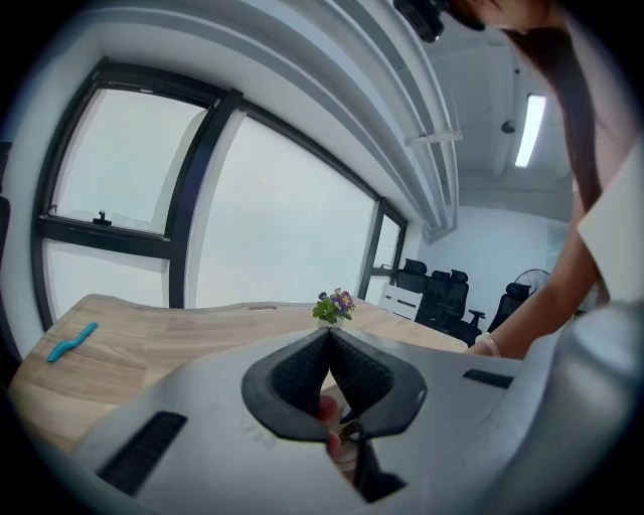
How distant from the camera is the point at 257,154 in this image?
77.9 centimetres

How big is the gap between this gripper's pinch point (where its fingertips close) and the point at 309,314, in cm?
58.4

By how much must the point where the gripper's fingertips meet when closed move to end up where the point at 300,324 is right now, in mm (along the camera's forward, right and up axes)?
(430, -96, -207)

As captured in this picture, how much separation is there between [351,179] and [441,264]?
8.338 ft

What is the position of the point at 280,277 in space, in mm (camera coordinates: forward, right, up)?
(1058, -311, -154)

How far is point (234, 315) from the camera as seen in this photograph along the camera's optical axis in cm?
47.1

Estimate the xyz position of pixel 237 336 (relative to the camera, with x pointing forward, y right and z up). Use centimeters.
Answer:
(37.1, -24.5, -23.2)

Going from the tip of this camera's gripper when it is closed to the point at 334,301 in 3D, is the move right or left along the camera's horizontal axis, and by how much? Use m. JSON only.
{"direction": "right", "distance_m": 0.028}

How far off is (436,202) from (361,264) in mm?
1373

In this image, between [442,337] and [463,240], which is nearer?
[442,337]

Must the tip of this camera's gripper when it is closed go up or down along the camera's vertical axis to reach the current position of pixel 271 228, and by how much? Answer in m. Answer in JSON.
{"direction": "up", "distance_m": 0.228}

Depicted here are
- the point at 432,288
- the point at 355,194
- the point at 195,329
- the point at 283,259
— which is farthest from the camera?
the point at 432,288

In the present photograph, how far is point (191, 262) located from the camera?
0.668 m

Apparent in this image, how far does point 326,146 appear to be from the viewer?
98.2 cm

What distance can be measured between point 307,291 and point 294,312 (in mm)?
624

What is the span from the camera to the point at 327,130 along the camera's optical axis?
31.59 inches

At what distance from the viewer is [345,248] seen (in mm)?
1469

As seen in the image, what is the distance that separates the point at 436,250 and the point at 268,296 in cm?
312.2

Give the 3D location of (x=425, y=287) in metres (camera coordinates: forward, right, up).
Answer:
(1.644, 1.245, -0.388)

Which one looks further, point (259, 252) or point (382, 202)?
point (382, 202)

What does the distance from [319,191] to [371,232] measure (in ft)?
2.677

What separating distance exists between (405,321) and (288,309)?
63.7cm

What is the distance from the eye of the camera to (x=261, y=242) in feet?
3.024

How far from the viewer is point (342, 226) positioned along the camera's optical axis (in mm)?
1380

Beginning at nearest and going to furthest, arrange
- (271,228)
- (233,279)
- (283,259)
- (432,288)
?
(233,279), (271,228), (283,259), (432,288)

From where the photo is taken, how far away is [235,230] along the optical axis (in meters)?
0.807

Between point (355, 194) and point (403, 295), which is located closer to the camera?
point (403, 295)
